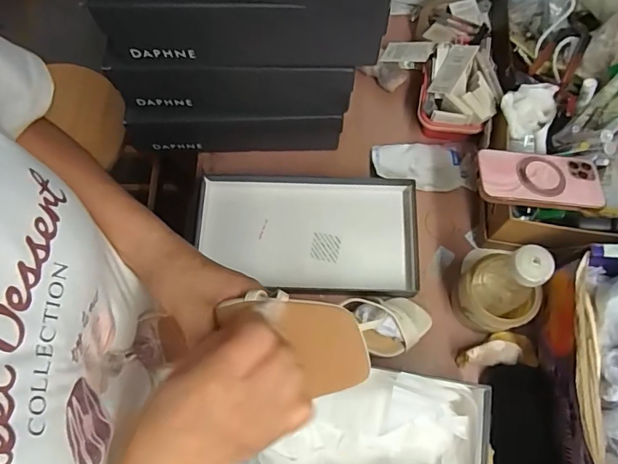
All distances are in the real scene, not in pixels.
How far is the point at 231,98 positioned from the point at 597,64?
48.4cm

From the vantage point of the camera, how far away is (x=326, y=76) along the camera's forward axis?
56.3 cm

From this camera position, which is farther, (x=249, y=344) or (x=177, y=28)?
(x=177, y=28)

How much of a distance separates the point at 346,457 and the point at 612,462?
0.906 ft

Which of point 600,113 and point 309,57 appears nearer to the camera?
point 309,57

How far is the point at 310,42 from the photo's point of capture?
0.51 m

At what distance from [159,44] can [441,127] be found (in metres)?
0.39

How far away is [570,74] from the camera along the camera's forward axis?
641 millimetres

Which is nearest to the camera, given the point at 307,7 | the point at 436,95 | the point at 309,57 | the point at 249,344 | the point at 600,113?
the point at 249,344

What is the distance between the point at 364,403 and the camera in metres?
0.51

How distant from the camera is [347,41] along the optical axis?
50.2cm

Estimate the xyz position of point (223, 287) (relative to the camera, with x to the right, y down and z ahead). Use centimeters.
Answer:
(-6.4, 4.1, 35.3)

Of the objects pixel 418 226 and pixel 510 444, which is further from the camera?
pixel 418 226

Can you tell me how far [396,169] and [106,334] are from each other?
48.8cm

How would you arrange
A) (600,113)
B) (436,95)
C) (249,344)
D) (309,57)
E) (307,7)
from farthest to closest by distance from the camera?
(436,95) → (600,113) → (309,57) → (307,7) → (249,344)

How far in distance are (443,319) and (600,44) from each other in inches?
16.38

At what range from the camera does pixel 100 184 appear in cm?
38.1

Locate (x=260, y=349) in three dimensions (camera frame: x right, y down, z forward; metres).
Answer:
(-0.029, 0.069, 0.279)

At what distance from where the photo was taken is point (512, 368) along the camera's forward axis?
58.4 centimetres

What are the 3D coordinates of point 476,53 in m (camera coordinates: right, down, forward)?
(0.231, -0.245, 0.649)

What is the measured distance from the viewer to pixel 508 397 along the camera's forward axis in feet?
1.86

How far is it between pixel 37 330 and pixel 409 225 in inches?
20.13

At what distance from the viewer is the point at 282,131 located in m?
0.66
